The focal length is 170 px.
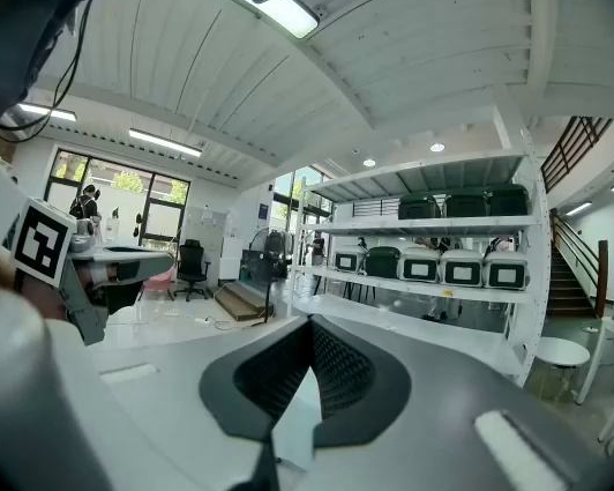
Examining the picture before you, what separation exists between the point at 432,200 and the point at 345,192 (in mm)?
941

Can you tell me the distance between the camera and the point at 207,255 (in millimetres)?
3702

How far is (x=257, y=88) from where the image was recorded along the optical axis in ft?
4.763

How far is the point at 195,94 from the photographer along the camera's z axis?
142.9cm

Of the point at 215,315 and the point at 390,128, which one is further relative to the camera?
the point at 215,315

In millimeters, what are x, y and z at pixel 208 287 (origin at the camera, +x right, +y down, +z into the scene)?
(-2257, 978, 3675)

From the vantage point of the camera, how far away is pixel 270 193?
5208 mm

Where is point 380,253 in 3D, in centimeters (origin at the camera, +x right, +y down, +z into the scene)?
(60.1, 7.3, 135.8)

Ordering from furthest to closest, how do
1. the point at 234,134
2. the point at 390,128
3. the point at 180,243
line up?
the point at 180,243, the point at 234,134, the point at 390,128

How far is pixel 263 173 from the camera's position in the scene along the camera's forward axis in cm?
356.7

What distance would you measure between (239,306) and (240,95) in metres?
3.121

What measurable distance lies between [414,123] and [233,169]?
3.759 meters

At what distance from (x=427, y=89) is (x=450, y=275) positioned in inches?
71.63

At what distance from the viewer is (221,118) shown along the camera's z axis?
194.7 centimetres

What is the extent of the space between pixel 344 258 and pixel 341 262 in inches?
2.32

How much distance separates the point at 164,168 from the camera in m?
3.201

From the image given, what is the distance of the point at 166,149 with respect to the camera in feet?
9.111

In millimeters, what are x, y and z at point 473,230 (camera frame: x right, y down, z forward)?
(1291, -90, 1018)

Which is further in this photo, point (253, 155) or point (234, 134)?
point (253, 155)

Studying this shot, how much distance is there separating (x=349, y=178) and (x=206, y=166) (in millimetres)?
3835

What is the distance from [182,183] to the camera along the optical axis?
3.696 metres

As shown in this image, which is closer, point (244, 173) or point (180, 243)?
point (180, 243)

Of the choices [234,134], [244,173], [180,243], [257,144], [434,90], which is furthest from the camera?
[244,173]
